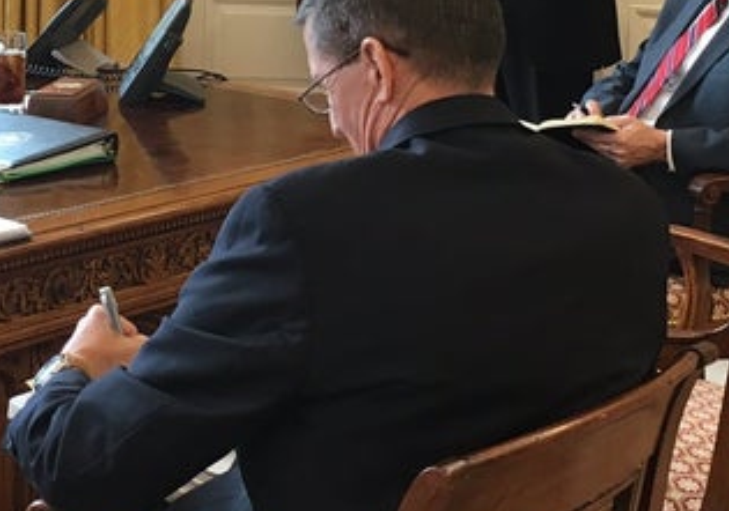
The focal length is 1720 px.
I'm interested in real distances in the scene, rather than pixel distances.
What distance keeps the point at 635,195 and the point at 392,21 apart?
280 mm

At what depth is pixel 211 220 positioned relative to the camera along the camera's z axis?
2454mm

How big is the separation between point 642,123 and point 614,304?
1.64m

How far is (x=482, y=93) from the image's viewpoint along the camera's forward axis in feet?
5.24

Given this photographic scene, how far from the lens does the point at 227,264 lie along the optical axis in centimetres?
146

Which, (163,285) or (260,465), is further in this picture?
(163,285)

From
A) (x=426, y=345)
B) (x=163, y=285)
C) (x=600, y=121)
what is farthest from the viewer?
(x=600, y=121)

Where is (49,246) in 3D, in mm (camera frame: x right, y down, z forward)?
(-396, -11, 2154)

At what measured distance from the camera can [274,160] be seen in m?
2.64

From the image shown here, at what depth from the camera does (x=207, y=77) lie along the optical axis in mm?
3271

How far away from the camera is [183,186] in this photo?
2433 millimetres

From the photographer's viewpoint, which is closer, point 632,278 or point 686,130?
point 632,278

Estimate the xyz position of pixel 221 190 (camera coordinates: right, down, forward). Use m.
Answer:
(-0.20, -0.09, 2.45)

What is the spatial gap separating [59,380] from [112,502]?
0.46ft

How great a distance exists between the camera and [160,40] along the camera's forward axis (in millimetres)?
2942

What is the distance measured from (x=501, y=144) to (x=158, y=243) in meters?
0.93

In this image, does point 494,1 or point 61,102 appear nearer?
point 494,1

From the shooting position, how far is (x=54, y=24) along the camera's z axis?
3.17 m

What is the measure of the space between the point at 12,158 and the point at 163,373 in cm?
99

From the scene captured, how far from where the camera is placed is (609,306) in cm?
157

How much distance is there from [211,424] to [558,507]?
30 cm

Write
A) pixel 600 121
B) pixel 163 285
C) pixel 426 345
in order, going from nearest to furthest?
1. pixel 426 345
2. pixel 163 285
3. pixel 600 121

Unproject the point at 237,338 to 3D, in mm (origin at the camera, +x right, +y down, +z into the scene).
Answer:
(-107, 70, 1448)
